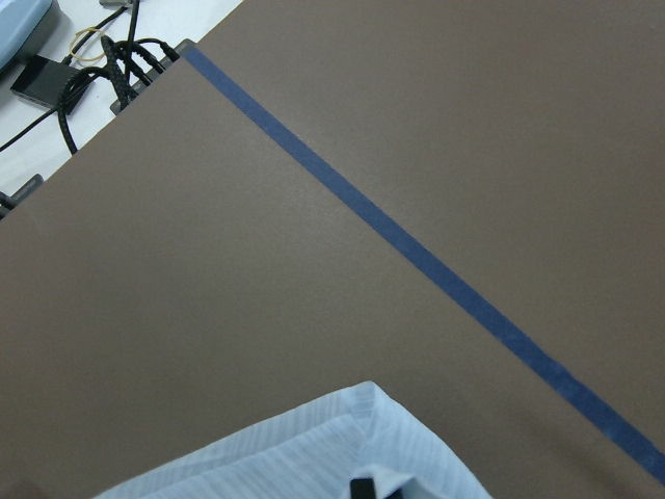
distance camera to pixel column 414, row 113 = 26 centimeters
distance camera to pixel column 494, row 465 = 20 centimeters
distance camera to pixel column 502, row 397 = 20 centimeters
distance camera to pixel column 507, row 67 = 26 centimeters
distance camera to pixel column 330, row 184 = 26 centimeters
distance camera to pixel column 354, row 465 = 20 centimeters
